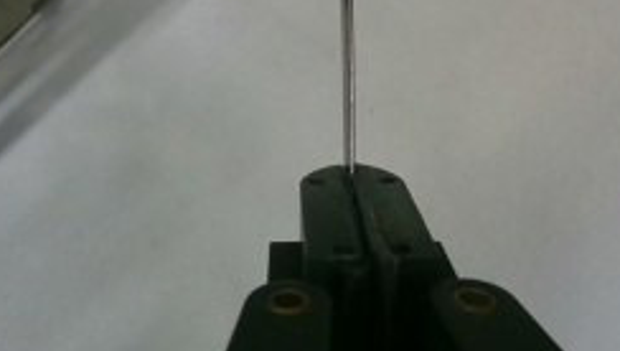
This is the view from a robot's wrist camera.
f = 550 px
Input: Depth comparison between the surface at (232, 105) and the surface at (435, 283): which is farther?
Output: The surface at (232, 105)
Input: how far the surface at (242, 118) from the surface at (191, 146)
Answer in mm. Roughly is fine. Spell it out.
Output: Eighteen millimetres
Input: Is the surface at (412, 258) at a shallower depth than the surface at (420, 92)?
Output: Yes
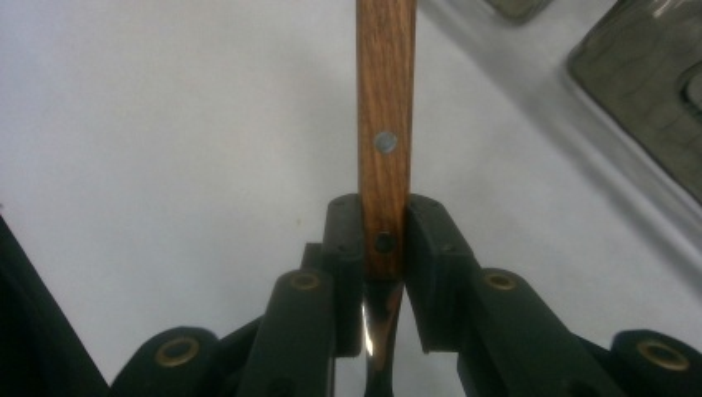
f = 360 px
Input: Depth comparison between the surface at (17, 28) and the surface at (500, 308): which is farther?
Output: The surface at (17, 28)
Input: how far the surface at (17, 28) from the surface at (355, 96)
Answer in mm. Roughly is fine. Spell it out.
Output: One hundred eighty-two millimetres
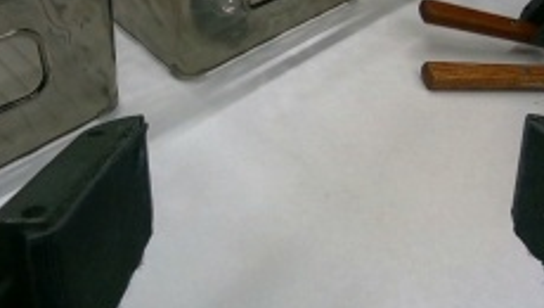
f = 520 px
Input: Depth comparison between the surface at (377, 91) and the surface at (136, 190): which is farther?
Output: The surface at (377, 91)
Input: how far the surface at (379, 133) from the surface at (136, 190)
Answer in mm. Roughly is fine. Spell it out.
Output: One hundred eighty-three millimetres
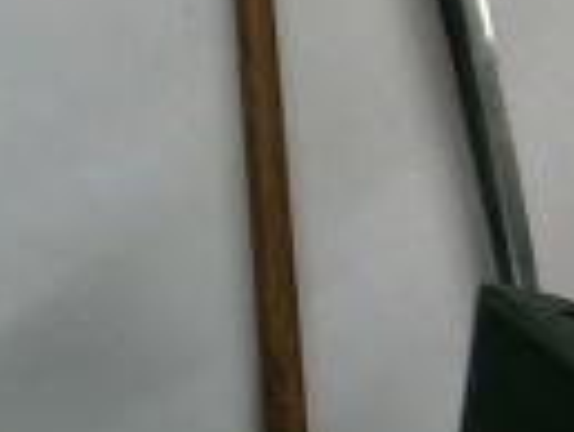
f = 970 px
Input: how far the surface at (478, 113) from the surface at (15, 305)
Answer in mm. Roughly is fine. Spell it out.
Output: Seventy-three millimetres
